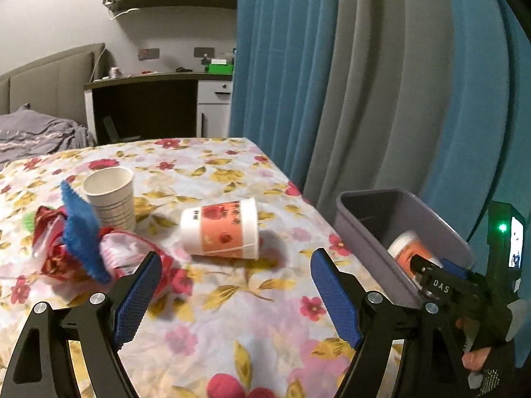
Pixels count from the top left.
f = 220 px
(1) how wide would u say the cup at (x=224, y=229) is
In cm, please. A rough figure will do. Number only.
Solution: 6
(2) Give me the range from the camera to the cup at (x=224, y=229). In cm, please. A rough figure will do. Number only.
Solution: 22
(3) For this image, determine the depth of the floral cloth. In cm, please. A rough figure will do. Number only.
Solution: 16
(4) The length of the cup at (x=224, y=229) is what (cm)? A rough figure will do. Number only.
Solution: 8
